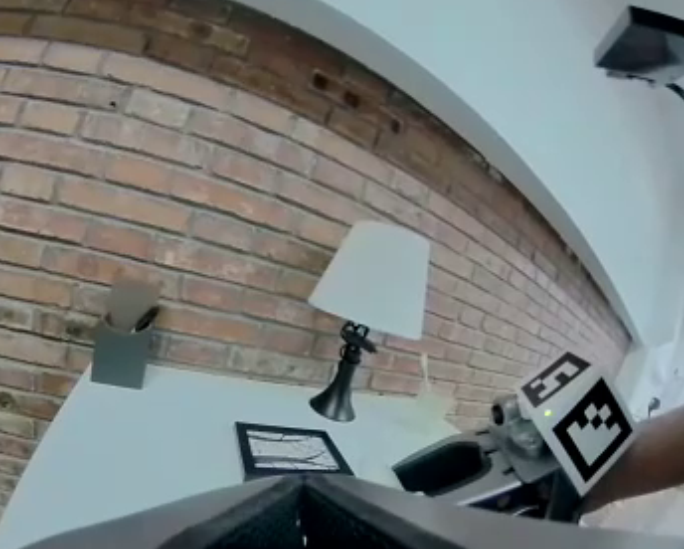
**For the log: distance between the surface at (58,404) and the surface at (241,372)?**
My estimate is 0.376 m.

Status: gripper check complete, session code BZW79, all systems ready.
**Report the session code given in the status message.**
The session code is BZW79.

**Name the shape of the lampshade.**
A tapered cone with a flat top

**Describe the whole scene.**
A white surface stands against a brick wall, holding a lamp with a white shade and a dark base, a grey container and a dark-framed picture. On the right, an arm reaches in beside a gripper-like device carrying a cube with black and white square markers. The view is tilted and curved, as if through a wide-angle lens.

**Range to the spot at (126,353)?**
Maybe 0.367 m.

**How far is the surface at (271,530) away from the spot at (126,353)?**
0.424 m or so.

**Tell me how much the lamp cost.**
I can't tell the lamp's price from a photo.

